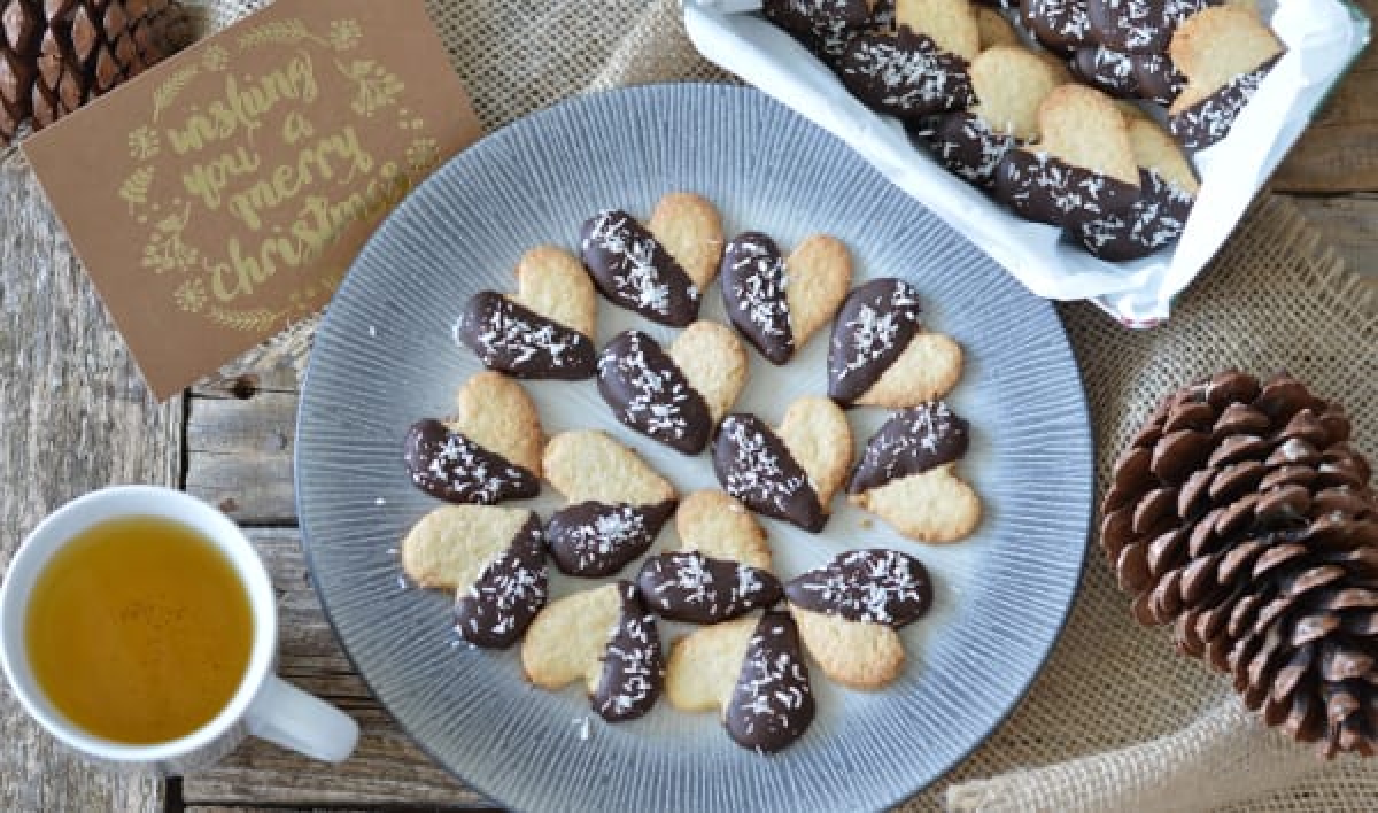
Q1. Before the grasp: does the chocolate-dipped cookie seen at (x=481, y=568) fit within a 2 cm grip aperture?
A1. no

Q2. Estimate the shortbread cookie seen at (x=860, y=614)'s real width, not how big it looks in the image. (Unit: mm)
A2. The shortbread cookie seen at (x=860, y=614) is approximately 47 mm in width.

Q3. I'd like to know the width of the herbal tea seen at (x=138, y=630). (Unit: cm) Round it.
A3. A gripper closing on the herbal tea seen at (x=138, y=630) needs an opening of about 7 cm.

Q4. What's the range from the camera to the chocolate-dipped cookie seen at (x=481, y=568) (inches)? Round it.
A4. The chocolate-dipped cookie seen at (x=481, y=568) has a depth from the camera of 35 in.

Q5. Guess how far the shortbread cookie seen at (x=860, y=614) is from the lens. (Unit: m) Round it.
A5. From the viewpoint of this photo, the shortbread cookie seen at (x=860, y=614) is 0.88 m away.

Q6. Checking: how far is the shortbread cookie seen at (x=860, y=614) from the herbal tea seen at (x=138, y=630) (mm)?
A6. The shortbread cookie seen at (x=860, y=614) and the herbal tea seen at (x=138, y=630) are 239 mm apart.

